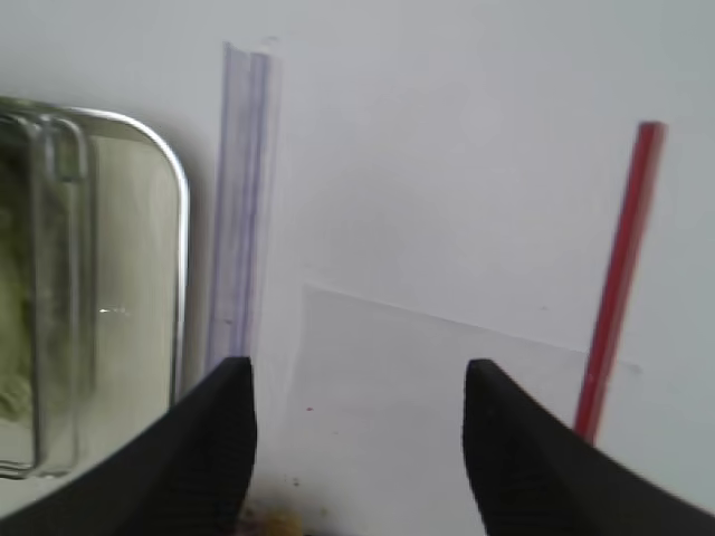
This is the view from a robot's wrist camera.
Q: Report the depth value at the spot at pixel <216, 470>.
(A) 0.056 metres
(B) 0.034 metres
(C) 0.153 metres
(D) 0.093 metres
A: D
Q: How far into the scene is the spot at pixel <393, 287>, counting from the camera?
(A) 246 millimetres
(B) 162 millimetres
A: A
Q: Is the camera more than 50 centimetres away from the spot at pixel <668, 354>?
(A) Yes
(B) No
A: B
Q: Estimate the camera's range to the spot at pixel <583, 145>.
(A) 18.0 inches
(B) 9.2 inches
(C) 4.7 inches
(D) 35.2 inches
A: B
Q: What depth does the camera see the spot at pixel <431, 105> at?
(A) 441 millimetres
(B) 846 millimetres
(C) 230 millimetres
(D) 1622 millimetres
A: C
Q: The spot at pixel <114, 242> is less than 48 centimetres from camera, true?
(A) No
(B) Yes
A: B
